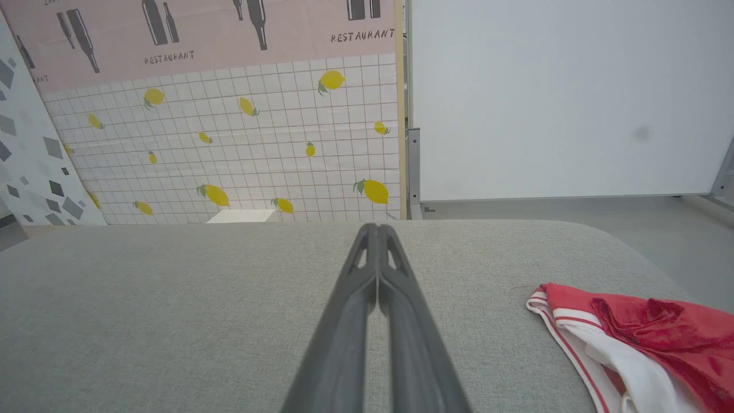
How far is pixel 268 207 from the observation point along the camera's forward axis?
1048mm

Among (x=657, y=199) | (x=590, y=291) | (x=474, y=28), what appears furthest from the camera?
(x=657, y=199)

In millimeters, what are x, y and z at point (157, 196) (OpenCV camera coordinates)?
(-812, -33, 1082)

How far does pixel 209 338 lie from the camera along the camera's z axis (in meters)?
0.261

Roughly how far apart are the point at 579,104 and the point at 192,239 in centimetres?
119.1

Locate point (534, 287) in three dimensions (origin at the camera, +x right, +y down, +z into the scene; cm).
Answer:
(17.5, 8.6, 29.4)

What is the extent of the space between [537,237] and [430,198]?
785 millimetres

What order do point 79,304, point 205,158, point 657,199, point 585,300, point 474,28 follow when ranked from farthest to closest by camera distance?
point 657,199 > point 205,158 > point 474,28 > point 79,304 > point 585,300

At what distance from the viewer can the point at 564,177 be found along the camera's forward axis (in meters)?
1.065

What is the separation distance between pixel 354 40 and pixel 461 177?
63.1cm

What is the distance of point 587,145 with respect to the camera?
1.005 metres

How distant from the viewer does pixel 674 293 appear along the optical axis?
28.3cm

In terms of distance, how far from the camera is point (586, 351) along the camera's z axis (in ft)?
0.713

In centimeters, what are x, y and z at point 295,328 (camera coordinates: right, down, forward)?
(-6.7, 11.6, 26.5)

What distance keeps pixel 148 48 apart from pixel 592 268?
1191mm

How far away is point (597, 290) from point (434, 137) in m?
0.839

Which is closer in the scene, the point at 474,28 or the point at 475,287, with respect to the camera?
the point at 475,287

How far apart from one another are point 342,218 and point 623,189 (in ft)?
3.544

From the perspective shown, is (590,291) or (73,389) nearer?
(73,389)

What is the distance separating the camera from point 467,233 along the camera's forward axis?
406 mm

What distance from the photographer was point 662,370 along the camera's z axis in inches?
7.10

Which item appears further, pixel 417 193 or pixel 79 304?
pixel 417 193

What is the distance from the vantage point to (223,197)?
1.049 meters
